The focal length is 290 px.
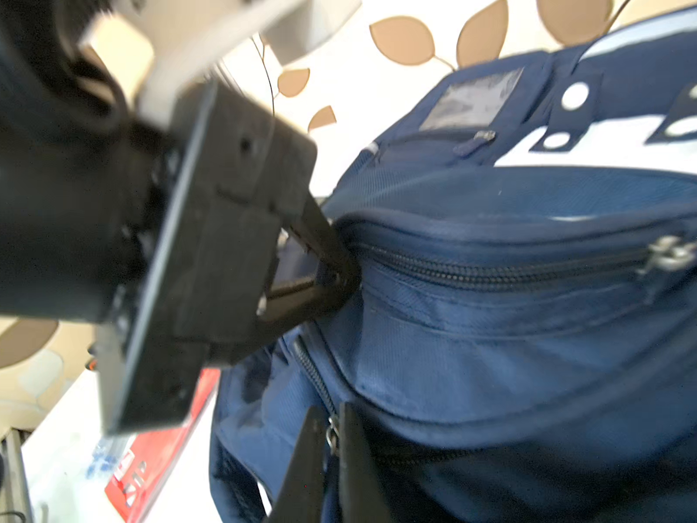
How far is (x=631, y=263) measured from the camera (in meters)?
0.085

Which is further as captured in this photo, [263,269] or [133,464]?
[133,464]

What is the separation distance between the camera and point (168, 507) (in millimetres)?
248

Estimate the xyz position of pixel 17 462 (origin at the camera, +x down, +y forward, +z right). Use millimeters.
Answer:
(283, 405, -501)

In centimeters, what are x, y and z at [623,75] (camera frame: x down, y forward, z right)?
(-12.8, 23.2, 20.1)

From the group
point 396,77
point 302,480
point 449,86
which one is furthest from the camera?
point 396,77

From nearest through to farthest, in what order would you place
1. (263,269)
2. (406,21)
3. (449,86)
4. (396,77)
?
(263,269)
(449,86)
(406,21)
(396,77)

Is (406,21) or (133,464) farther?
(406,21)

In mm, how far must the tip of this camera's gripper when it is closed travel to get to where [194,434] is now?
267

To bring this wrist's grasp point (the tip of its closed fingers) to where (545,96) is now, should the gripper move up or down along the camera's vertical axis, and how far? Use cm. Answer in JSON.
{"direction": "up", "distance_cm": 18.9}

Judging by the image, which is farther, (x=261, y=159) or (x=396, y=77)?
(x=396, y=77)

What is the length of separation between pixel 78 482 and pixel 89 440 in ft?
0.159

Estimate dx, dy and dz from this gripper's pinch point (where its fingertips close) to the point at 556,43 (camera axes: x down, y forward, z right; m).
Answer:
(-0.319, 0.314, 0.281)

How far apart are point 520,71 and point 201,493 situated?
47.9 centimetres

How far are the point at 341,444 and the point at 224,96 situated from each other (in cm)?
8.6

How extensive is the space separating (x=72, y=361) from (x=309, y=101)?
0.646 metres

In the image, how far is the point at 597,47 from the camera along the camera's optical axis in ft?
0.898

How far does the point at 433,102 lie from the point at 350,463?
0.378 m

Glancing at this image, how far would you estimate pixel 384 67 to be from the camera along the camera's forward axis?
492 mm

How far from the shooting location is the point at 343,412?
0.091 meters

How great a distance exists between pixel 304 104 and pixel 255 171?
1.907 feet

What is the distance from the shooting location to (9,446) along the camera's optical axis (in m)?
0.431

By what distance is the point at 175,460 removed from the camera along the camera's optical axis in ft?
0.906

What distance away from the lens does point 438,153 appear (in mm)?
290

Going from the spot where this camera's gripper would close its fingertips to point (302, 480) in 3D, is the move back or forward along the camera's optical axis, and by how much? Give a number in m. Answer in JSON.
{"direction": "back", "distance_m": 0.029}

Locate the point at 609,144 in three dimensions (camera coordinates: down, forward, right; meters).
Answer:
(-0.065, 0.188, 0.154)

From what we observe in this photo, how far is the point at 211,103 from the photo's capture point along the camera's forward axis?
6.5cm
